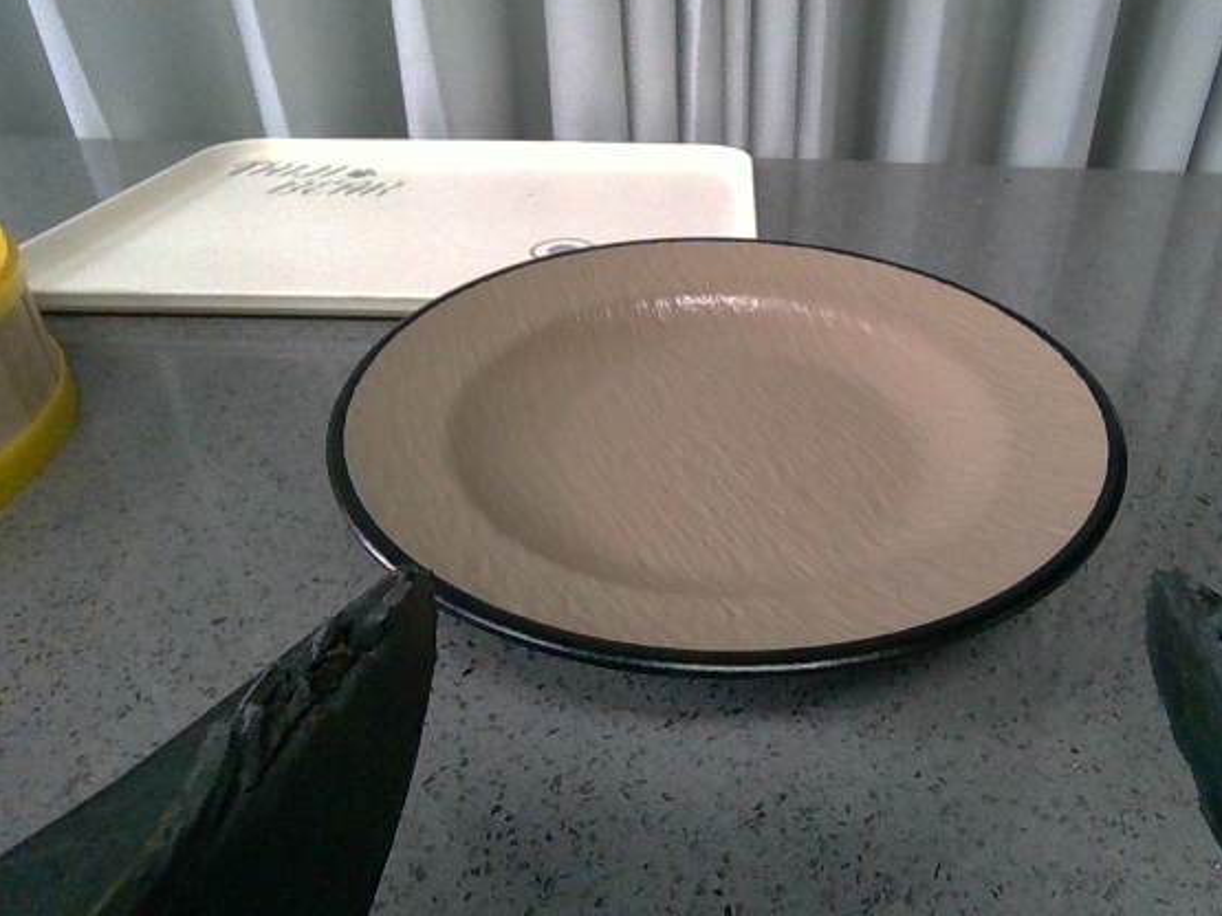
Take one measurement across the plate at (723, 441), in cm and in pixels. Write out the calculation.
Actual span: about 20.6 cm
Opposite edges: (329, 456), (1126, 456)
Span in pixels = 1126 - 329 = 797 px
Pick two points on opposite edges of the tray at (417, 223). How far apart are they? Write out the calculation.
Actual span: about 38.6 cm
Opposite edges: (49, 229), (756, 229)
Span in pixels = 756 - 49 = 707 px
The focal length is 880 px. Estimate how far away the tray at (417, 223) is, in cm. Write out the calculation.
Distance = focal length * actual span / span in pixels = 880 * 38.6 / 707 = 48.0 cm
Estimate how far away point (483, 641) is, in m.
0.235
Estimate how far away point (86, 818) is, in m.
0.065
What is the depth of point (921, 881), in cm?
18.1
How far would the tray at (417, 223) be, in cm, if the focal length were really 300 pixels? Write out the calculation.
Distance = focal length * actual span / span in pixels = 300 * 38.6 / 707 = 16.4 cm
